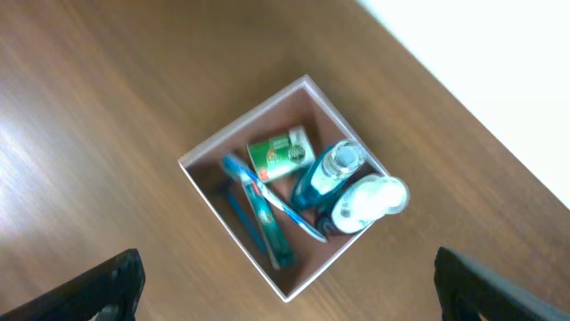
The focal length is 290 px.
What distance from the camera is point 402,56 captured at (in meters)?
0.531

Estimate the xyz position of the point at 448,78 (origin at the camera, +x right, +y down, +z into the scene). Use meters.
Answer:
(0.297, -0.144, 0.513)

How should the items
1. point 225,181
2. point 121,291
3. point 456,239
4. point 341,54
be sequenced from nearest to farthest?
1. point 121,291
2. point 225,181
3. point 456,239
4. point 341,54

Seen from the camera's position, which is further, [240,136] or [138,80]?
[138,80]

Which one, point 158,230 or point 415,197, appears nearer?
point 158,230

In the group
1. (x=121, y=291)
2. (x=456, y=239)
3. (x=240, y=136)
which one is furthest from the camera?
(x=456, y=239)

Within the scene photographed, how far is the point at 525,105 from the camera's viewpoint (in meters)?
0.446

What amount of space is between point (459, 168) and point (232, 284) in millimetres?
409

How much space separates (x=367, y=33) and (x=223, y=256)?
459mm

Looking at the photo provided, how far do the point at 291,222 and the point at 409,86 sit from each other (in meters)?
0.323

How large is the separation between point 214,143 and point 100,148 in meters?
0.192

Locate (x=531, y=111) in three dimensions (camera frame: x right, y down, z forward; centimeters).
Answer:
(38.6, -7.5, 44.4)

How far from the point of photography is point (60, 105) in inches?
16.53

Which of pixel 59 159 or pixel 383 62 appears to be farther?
pixel 383 62

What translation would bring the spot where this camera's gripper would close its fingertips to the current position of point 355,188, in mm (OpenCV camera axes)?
(77, -4, 210)

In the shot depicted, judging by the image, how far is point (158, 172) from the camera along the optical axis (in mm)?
415

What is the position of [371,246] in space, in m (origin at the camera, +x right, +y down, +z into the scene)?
(0.133, 0.130, 0.430)

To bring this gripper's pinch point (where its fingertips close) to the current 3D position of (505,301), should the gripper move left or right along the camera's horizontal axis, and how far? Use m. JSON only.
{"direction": "right", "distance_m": 0.051}

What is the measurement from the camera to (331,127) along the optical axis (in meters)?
0.390

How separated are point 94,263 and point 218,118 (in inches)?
10.17

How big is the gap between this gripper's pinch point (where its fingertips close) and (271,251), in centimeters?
31.9

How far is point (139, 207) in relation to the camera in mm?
399

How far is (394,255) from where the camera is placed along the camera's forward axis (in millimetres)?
431

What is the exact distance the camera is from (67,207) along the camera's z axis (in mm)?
386

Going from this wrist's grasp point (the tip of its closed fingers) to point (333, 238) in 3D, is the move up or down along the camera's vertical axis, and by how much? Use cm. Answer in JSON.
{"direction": "down", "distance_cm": 7.4}

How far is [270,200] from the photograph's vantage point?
0.407 metres

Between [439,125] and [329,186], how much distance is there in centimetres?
31.4
